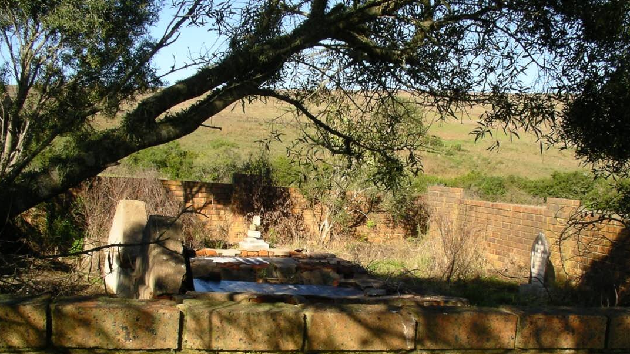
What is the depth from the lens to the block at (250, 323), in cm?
146.8
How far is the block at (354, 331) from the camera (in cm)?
154.4
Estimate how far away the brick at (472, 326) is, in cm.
161.4
